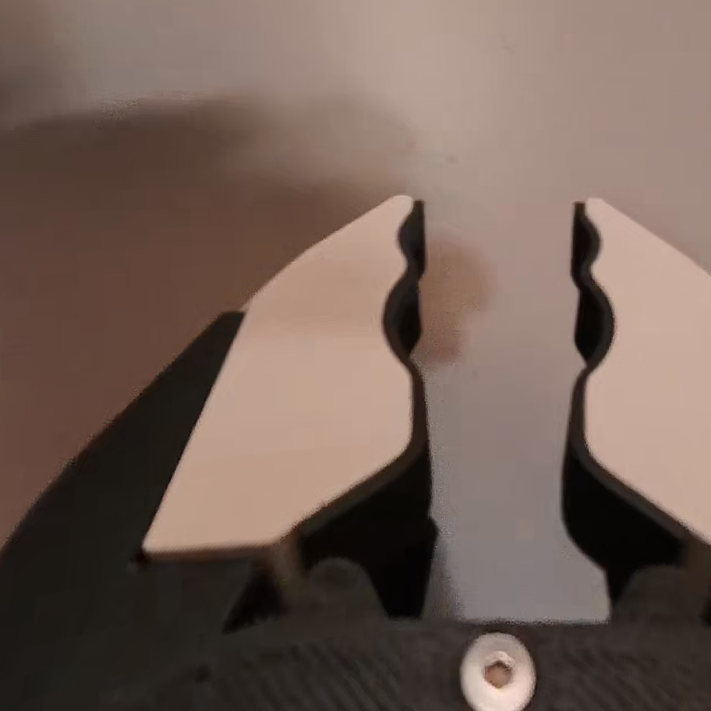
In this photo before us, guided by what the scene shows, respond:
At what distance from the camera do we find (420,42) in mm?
215

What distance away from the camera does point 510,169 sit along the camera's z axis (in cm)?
19.8

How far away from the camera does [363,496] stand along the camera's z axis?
74 millimetres

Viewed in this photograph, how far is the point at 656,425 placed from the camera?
7.4cm

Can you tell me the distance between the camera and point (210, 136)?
214 millimetres

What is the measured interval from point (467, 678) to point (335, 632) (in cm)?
1.2

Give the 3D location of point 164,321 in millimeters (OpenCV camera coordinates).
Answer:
(-52, -12, 200)

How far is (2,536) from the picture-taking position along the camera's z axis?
19.1 cm

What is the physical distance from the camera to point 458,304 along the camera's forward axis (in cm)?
18.9

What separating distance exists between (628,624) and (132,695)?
41 millimetres

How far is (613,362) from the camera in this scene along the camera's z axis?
0.082 meters

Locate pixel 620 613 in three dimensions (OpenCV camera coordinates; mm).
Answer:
(25, 24, 59)

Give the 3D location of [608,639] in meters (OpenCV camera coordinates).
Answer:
(0.022, 0.023, 0.054)

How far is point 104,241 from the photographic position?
20.9 centimetres
